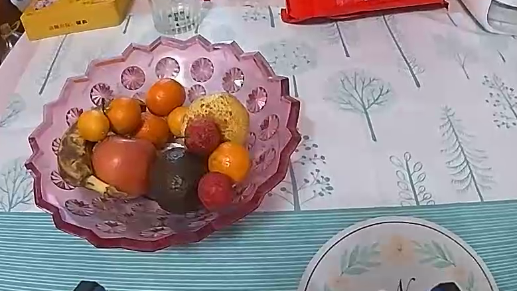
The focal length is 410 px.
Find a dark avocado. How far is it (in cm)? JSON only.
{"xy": [177, 183], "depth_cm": 35.6}
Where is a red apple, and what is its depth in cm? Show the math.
Location: (122, 165)
Endpoints: (115, 189), (128, 139)
Span in the image = √((128 - 115)² + (189 - 139)²) = 52 px
Real span ≈ 5.0 cm
Distance from the camera = focal length · real span / span in the image = 410 · 5.0 / 52 = 39.4 cm
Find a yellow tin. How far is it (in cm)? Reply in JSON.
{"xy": [75, 7], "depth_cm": 58.0}
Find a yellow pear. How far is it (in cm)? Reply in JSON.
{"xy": [223, 117], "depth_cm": 39.2}
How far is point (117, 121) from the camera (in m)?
0.39
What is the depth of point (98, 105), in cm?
44.6
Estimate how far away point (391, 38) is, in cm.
58.2
